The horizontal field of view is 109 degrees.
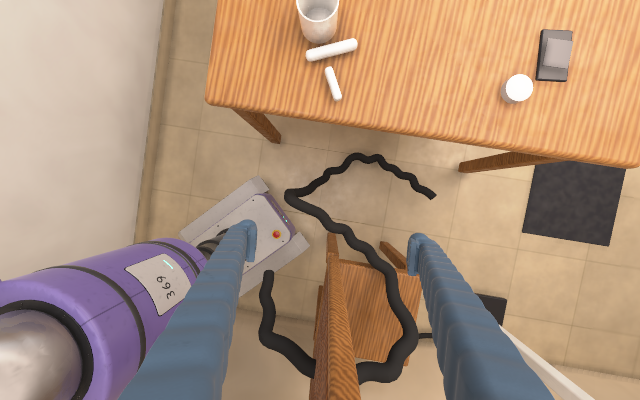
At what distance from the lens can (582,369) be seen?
1362mm

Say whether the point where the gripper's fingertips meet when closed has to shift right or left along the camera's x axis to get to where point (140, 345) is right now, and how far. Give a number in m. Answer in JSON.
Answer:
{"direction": "left", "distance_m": 0.344}

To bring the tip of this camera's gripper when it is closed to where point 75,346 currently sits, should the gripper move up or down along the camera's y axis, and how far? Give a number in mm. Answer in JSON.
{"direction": "down", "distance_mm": 166}

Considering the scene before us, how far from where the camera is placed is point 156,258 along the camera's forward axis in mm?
547

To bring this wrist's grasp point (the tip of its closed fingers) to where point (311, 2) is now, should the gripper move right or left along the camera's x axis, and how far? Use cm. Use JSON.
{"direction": "left", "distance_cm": 3.6}

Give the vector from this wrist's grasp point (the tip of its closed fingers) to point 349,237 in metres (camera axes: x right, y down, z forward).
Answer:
(0.098, 0.086, 0.571)

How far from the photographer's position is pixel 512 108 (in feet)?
1.985

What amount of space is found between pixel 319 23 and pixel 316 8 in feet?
0.389

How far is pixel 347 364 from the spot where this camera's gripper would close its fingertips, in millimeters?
182

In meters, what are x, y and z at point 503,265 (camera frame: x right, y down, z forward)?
(1.091, 0.390, 1.356)

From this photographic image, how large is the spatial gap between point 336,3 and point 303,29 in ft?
0.317

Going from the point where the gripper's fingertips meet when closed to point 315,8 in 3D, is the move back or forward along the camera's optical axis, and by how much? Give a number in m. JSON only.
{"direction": "forward", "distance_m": 0.310}

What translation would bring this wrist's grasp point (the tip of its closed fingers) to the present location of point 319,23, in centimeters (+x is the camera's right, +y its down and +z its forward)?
(-1.6, -47.2, 23.9)

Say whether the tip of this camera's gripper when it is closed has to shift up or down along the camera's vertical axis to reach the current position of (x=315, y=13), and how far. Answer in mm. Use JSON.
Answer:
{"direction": "up", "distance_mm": 554}

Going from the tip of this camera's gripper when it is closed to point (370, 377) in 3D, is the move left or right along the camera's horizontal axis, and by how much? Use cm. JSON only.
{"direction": "right", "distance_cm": 11.6}

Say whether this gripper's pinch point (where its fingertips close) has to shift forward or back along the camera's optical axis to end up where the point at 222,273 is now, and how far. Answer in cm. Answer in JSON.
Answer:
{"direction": "back", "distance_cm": 16.4}

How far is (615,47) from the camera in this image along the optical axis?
590 millimetres

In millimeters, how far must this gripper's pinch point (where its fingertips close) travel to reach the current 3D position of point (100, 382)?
430

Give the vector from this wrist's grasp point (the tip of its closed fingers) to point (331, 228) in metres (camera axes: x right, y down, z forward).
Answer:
(0.030, 0.052, 0.575)
